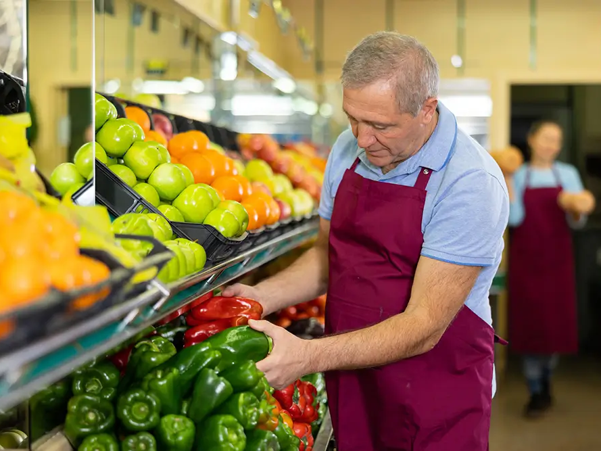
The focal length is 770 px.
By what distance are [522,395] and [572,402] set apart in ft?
1.42

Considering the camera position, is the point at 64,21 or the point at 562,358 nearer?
the point at 64,21

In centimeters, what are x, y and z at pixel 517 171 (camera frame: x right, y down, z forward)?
(175, -44, 620)

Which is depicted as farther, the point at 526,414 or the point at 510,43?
the point at 510,43

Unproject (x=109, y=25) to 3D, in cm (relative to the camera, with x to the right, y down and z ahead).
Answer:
(-88, -92, 353)

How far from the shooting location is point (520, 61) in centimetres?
669

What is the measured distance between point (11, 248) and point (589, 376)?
6690mm

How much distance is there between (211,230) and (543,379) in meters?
4.81

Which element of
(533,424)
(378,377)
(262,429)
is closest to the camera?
(262,429)

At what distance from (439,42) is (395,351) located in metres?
5.37

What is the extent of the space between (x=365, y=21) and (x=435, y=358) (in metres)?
5.28

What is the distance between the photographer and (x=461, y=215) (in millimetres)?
1842

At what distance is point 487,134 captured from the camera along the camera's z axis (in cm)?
669

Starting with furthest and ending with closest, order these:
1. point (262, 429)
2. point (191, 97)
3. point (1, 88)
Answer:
point (191, 97) → point (262, 429) → point (1, 88)

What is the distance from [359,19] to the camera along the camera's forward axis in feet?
22.4

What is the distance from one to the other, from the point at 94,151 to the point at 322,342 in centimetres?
65

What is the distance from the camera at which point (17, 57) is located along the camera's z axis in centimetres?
139

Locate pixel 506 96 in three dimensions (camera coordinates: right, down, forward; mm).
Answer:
(1782, -1120, 6681)

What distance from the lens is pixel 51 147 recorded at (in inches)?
62.6

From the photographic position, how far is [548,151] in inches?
238

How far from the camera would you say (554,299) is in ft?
19.9

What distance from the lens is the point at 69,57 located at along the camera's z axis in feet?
5.28

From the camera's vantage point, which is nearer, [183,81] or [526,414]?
[183,81]
